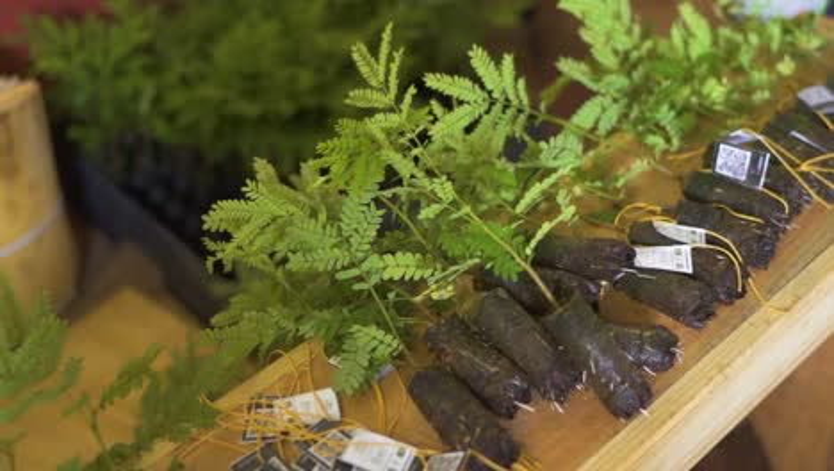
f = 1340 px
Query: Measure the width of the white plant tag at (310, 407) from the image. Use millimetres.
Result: Maybe 25 mm.
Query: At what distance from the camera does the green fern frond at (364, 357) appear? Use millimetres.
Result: Somewhere near 1110 mm.
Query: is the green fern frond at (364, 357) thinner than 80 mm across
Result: yes
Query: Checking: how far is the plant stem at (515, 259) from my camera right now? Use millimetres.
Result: Somewhere near 1133 mm.
